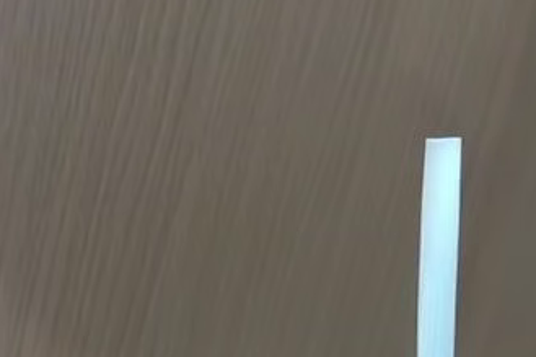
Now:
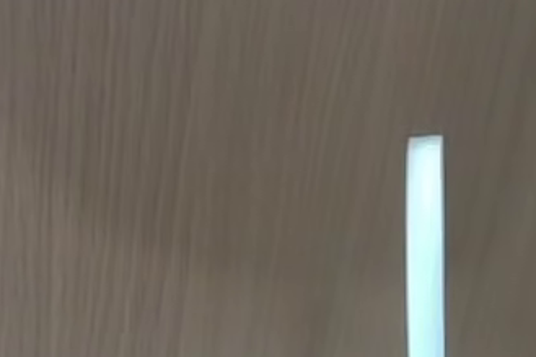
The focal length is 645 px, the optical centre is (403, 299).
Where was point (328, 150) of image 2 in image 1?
[292, 291]
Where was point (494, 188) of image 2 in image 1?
hidden
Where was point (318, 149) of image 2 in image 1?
[283, 290]
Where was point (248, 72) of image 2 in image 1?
[224, 222]
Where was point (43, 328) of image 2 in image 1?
out of view
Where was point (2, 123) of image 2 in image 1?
out of view
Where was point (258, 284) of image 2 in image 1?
out of view
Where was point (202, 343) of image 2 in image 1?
out of view
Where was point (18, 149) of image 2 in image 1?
out of view
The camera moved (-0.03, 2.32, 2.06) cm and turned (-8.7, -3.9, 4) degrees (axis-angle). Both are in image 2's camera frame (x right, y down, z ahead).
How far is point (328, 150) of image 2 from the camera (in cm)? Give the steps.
In image 1: (292, 291)
Lens distortion: small
Without the rotation = (292, 291) rotated by (8.7, 3.9, -4) degrees = (332, 199)
Parallax in y = 199 - 150 = 49 px
Pixels from centre = 199 - 299 = -100 px
Depth = (focal length * move down - pixels from centre * move ahead) / parallax = (645 * 2.32 - (-100) * 2.06) / 49 = (1496.4 - (-206)) / 49 = 1702.4 / 49 = 34.7 cm
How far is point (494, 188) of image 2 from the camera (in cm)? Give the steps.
In image 1: hidden, so can't triangulate
Depth by eye ≈ 49.2 cm
